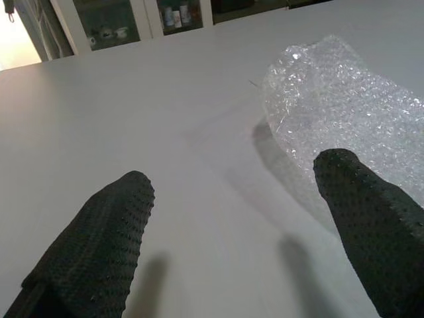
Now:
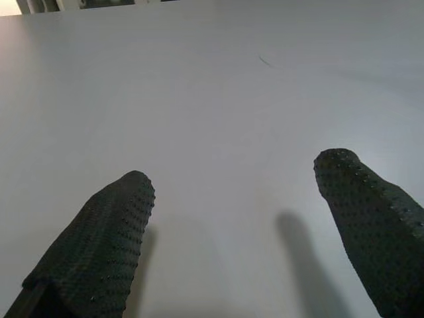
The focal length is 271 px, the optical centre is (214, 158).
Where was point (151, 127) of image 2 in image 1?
[152, 162]
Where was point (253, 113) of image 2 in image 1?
[241, 142]
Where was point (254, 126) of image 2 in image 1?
[241, 154]
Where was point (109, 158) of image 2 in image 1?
hidden
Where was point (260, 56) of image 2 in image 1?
[250, 85]
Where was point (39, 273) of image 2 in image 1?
on the gripper
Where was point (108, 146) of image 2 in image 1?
hidden
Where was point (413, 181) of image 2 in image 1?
hidden
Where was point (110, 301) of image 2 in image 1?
on the gripper
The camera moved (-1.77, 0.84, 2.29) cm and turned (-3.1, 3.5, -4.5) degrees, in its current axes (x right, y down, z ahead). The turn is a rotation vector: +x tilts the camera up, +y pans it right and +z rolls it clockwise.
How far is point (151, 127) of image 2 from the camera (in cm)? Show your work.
In image 1: (152, 162)
Lens distortion: small
Without the rotation = (152, 162) rotated by (3.1, -3.5, 4.5) degrees = (135, 142)
Parallax in x = 135 - 151 = -16 px
Pixels from centre = 135 - 214 = -79 px
Depth = (focal length * move right - pixels from centre * move ahead) / parallax = (271 * (-1.77) - (-79) * 2.29) / (-16) = (-479.67 - (-180.91)) / (-16) = -298.76 / (-16) = 18.7 cm
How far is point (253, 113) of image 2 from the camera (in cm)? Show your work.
In image 1: (241, 142)
Lens distortion: small
Without the rotation = (241, 142) rotated by (3.1, -3.5, 4.5) degrees = (226, 129)
Parallax in x = 226 - 253 = -27 px
Pixels from centre = 226 - 214 = 12 px
Depth = (focal length * move right - pixels from centre * move ahead) / parallax = (271 * (-1.77) - 12 * 2.29) / (-27) = (-479.67 - 27.48) / (-27) = -507.15 / (-27) = 18.8 cm
